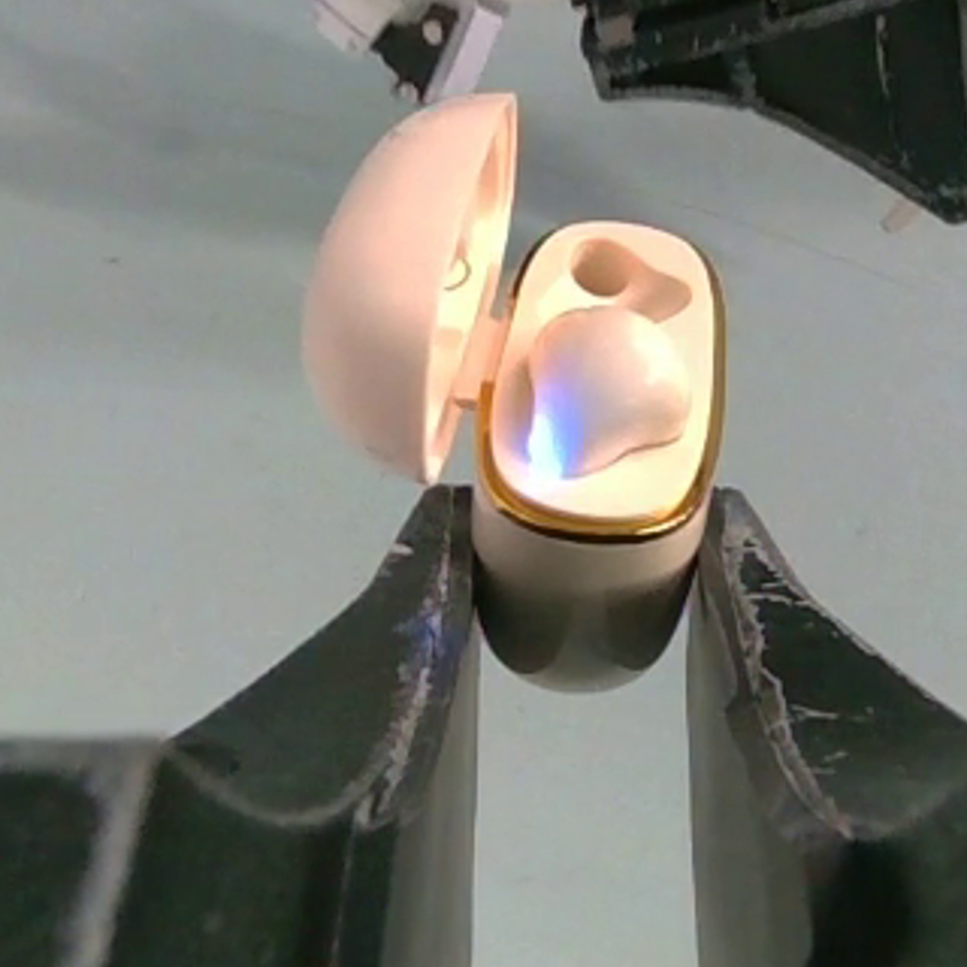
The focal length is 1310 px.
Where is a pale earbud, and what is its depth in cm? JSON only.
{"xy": [611, 406], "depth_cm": 11.2}
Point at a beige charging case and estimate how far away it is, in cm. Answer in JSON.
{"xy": [424, 346], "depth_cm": 11.6}
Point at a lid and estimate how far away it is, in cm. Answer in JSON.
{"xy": [415, 240], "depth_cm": 11.9}
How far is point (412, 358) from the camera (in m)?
0.116
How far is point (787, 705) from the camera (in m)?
0.089
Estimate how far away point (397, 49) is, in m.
0.356
